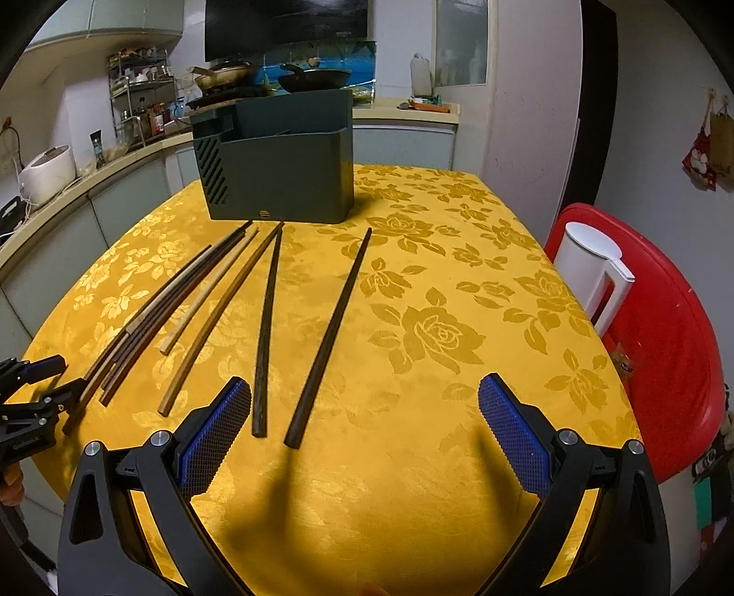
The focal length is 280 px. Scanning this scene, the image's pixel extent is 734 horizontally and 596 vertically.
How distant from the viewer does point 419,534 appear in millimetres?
101

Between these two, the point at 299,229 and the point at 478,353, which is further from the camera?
the point at 299,229

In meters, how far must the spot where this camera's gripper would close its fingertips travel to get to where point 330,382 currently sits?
0.051

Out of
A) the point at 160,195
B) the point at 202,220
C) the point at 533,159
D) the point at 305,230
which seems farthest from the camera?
the point at 160,195

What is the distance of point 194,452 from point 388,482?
100mm

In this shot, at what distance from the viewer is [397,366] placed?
181mm

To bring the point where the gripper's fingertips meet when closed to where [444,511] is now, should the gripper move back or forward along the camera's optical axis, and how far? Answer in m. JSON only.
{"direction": "back", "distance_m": 0.020}

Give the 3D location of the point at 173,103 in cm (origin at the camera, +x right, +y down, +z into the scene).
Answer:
(-107.4, -110.9, 101.2)

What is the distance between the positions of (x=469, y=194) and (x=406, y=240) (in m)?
0.220

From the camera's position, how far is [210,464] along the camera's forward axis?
0.071 metres

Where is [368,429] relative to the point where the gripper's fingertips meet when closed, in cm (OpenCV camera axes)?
(0.1, 3.6, 1.8)

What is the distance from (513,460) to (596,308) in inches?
20.82

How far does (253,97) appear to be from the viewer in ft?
3.213

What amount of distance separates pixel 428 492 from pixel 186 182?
1308 mm

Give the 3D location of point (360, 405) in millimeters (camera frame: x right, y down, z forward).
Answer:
(-2, 62, 159)

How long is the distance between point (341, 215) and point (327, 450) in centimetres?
27.0

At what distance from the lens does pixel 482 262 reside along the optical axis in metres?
0.277

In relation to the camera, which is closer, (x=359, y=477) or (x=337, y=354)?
(x=359, y=477)

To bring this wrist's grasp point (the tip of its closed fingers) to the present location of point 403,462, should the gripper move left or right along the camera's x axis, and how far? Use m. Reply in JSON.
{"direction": "right", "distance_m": 0.020}

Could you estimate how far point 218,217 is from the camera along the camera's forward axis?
36.1 cm

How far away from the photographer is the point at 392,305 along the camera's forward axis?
0.226 metres

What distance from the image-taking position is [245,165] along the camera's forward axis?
299 mm

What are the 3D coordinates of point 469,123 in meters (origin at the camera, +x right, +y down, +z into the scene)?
(0.336, -0.569, 0.732)

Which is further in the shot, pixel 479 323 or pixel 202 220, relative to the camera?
pixel 202 220

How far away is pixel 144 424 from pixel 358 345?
0.542 ft

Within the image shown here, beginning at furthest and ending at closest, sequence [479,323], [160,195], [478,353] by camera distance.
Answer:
[160,195], [479,323], [478,353]

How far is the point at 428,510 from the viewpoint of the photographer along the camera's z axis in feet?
0.363
